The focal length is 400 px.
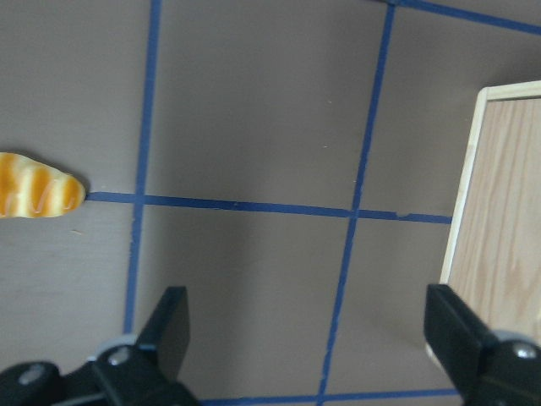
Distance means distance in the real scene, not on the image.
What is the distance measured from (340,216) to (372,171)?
64 mm

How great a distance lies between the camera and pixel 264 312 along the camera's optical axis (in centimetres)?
46.4

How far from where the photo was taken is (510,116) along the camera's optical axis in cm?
41.2

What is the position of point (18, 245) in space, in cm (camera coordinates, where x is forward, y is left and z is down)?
(39.4, 25.9, 4.4)

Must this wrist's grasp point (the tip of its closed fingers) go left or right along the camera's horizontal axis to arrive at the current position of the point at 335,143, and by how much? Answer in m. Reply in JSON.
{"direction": "right", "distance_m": 0.053}

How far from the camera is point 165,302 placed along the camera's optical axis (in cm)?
13.0

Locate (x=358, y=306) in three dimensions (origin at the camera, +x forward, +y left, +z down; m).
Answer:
(0.488, -0.100, 0.130)

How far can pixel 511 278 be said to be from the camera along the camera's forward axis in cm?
39.3

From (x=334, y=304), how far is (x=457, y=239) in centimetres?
16.8

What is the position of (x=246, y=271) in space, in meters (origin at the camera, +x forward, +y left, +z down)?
(0.449, 0.035, 0.080)

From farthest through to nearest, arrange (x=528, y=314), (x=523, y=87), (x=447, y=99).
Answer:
(x=447, y=99) → (x=523, y=87) → (x=528, y=314)

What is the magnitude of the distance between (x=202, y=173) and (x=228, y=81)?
9.9cm

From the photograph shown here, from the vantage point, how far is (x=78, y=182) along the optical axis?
0.38 meters

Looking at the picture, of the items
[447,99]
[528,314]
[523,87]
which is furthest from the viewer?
[447,99]

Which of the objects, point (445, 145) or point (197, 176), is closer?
point (197, 176)

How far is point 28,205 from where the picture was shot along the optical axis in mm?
363

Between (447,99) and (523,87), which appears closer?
(523,87)

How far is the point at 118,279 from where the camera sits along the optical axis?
1.382 ft

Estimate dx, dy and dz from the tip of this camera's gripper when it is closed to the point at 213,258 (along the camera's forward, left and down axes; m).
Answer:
(0.279, 0.082, 0.024)

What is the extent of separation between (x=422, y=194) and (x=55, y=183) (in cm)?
39.6

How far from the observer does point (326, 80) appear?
1.394ft

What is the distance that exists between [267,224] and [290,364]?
0.595 feet

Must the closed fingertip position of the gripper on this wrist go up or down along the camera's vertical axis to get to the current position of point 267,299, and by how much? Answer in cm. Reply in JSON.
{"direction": "down", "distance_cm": 7.5}

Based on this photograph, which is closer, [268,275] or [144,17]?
[144,17]

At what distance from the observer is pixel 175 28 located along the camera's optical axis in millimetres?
384

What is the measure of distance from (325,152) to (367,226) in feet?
0.34

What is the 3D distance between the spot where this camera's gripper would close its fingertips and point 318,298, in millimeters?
327
